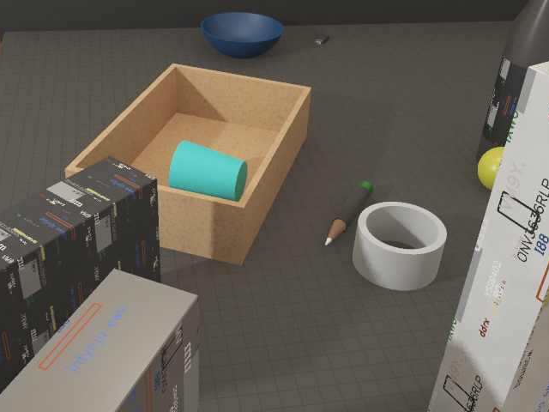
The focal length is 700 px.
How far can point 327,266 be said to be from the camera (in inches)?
29.57

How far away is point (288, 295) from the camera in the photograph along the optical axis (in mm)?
709

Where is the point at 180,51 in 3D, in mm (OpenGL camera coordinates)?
(-162, 267, -1203)

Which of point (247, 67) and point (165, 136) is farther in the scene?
point (247, 67)

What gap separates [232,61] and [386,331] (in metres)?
0.65

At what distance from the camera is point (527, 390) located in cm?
51.5

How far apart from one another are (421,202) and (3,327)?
0.53 m

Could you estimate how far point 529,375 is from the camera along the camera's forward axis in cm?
50.1

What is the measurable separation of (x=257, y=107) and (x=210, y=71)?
8.2 centimetres

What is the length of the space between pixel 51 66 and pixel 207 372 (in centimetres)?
69.2

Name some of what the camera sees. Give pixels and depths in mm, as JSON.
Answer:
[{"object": "box", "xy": [26, 277], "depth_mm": 505}, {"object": "marker", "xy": [350, 210], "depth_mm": 808}, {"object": "cup", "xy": [207, 172], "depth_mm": 787}, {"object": "bowl", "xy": [243, 32], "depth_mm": 1250}]

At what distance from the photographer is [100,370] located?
36.6cm

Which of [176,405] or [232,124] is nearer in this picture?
[176,405]

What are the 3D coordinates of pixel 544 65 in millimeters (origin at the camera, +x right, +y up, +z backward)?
(156, 81, -409)

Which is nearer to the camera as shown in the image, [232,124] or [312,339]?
[312,339]

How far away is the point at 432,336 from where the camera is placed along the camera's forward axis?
0.68m

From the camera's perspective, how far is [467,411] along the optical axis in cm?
53.7

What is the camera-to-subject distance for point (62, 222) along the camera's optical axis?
1.738 ft
